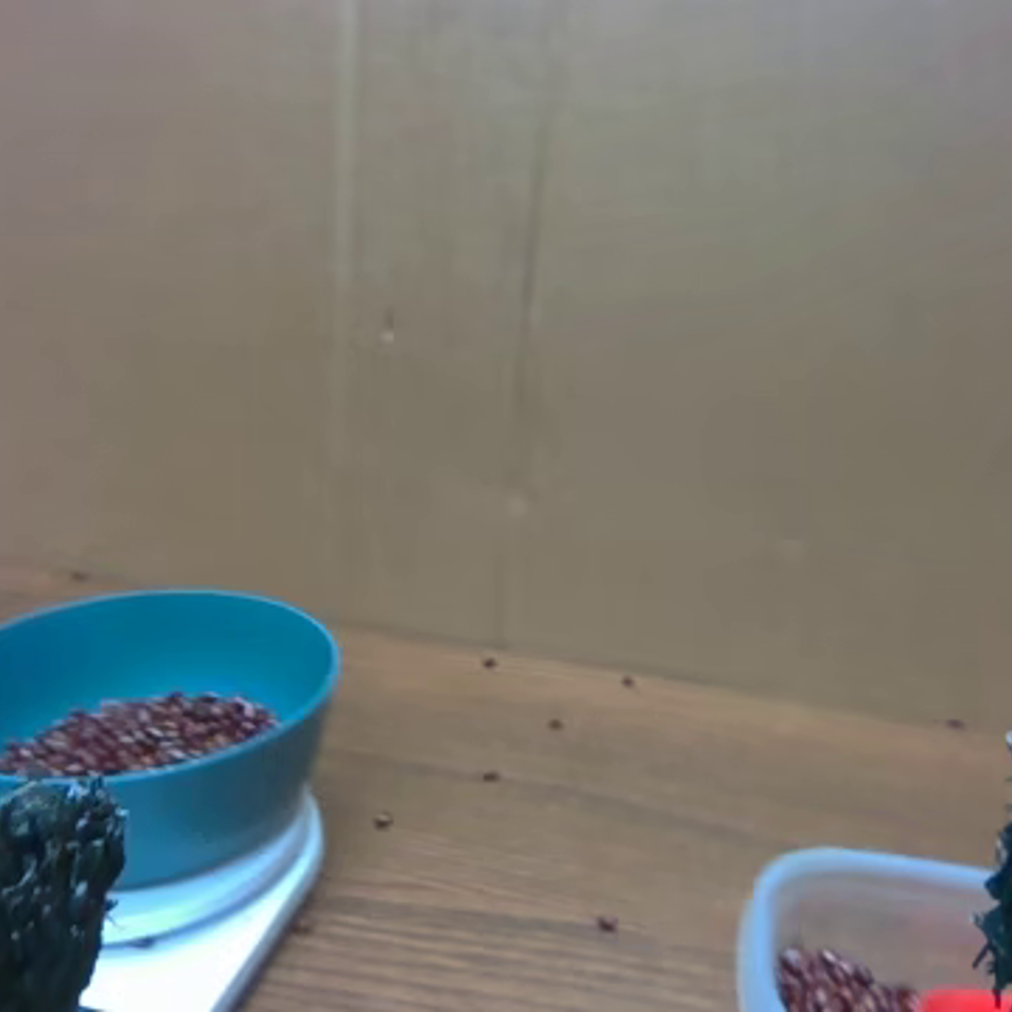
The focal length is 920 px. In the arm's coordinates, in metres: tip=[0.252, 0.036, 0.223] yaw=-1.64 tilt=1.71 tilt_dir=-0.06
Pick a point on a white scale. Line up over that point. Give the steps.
White scale: at (195, 929)
Going straight down, the gripper lands: below the image
Offset right in the image ~ -0.131 m
Offset up in the image ~ 0.209 m
Image right, in the arm's axes = (cos(yaw), sin(yaw)) = (cos(-1.64), sin(-1.64)) = (-0.069, -0.998)
Image up, in the arm's axes = (-sin(yaw), cos(yaw)) = (0.998, -0.069)
Move = offset right * image right + offset up * image up = -0.131 * (-0.069, -0.998) + 0.209 * (0.998, -0.069) = (0.218, 0.116) m
New position = tip + move = (0.252, 0.036) + (0.218, 0.116) = (0.470, 0.152) m
Distance to move = sqrt(0.218**2 + 0.116**2) = 0.247 m
Lined up already (within 0.02 m)? 0.247 >= 0.02, so no
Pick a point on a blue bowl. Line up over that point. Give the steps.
Blue bowl: at (88, 650)
Going straight down, the gripper lands: below the image
Offset right in the image ~ -0.227 m
Offset up in the image ~ 0.324 m
Image right, in the arm's axes = (cos(yaw), sin(yaw)) = (cos(-1.64), sin(-1.64)) = (-0.069, -0.998)
Image up, in the arm's axes = (-sin(yaw), cos(yaw)) = (0.998, -0.069)
Move = offset right * image right + offset up * image up = -0.227 * (-0.069, -0.998) + 0.324 * (0.998, -0.069) = (0.339, 0.204) m
New position = tip + move = (0.252, 0.036) + (0.339, 0.204) = (0.591, 0.240) m
Distance to move = sqrt(0.339**2 + 0.204**2) = 0.396 m
Lined up already (within 0.02 m)? 0.396 >= 0.02, so no
